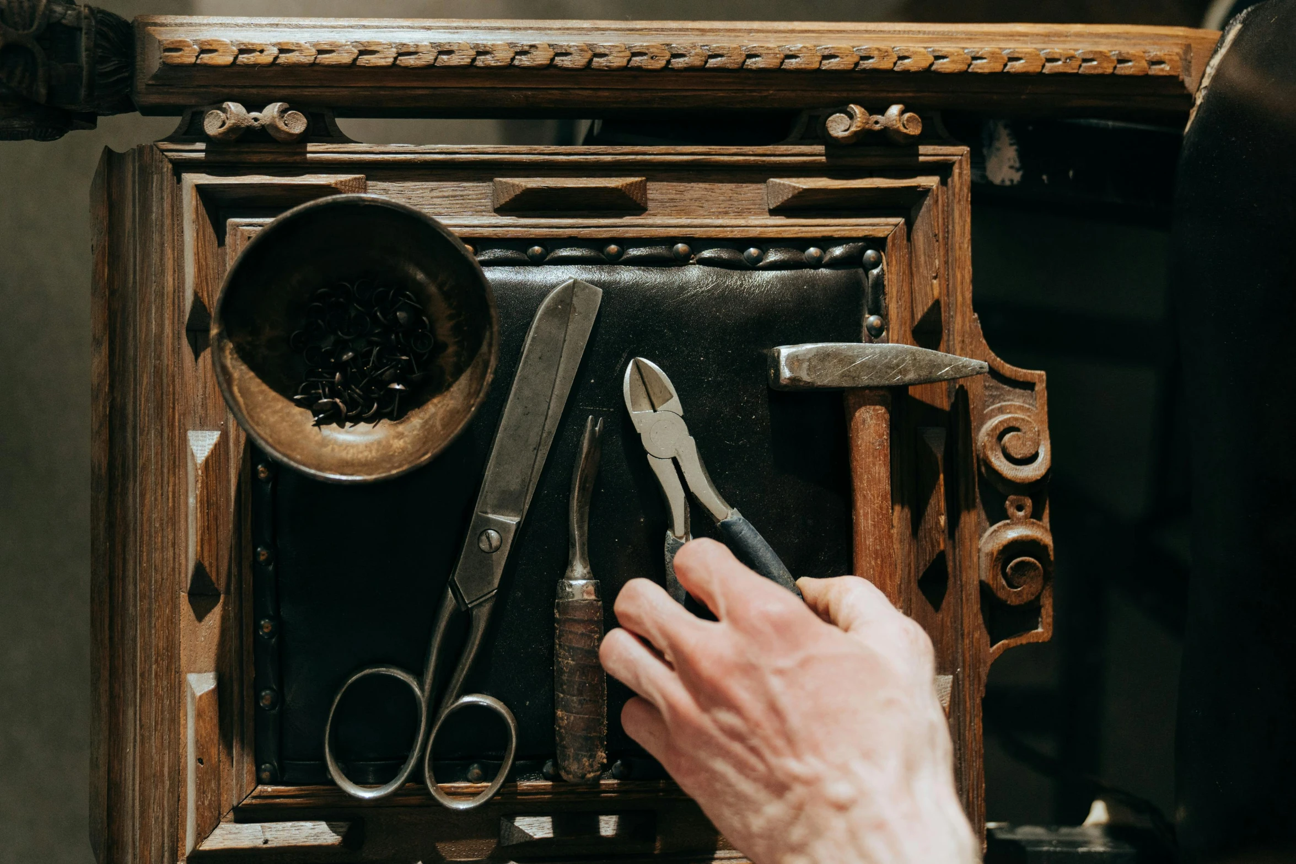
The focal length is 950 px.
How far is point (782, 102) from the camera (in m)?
0.49
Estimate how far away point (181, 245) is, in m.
0.47
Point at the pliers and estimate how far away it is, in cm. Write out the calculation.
Pixel: (682, 454)
Edge pixels: (628, 365), (799, 596)
Size in pixels = sqrt((799 - 628)^2 + (596 - 365)^2) = 287 px
Physical size: about 14.0 cm
Depth = focal length * physical size / size in pixels = 950 * 14.0 / 287 = 46.3 cm
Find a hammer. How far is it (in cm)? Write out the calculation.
Pixel: (869, 425)
Edge pixels: (858, 342), (892, 601)
Size in pixels = sqrt((892 - 858)^2 + (601 - 342)^2) = 261 px
Physical size: about 12.8 cm
Depth = focal length * physical size / size in pixels = 950 * 12.8 / 261 = 46.6 cm
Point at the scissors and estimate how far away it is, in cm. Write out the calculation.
Pixel: (488, 536)
Edge pixels: (382, 797), (577, 280)
Size in pixels = sqrt((577 - 382)^2 + (797 - 280)^2) = 553 px
Physical size: about 27.0 cm
Depth = focal length * physical size / size in pixels = 950 * 27.0 / 553 = 46.4 cm
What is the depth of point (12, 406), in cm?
55.4
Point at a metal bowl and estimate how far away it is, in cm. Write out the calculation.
Pixel: (281, 312)
Edge pixels: (224, 395), (481, 268)
Size in pixels = sqrt((481 - 224)^2 + (395 - 268)^2) = 287 px
Physical size: about 13.2 cm
Depth = focal length * physical size / size in pixels = 950 * 13.2 / 287 = 43.7 cm
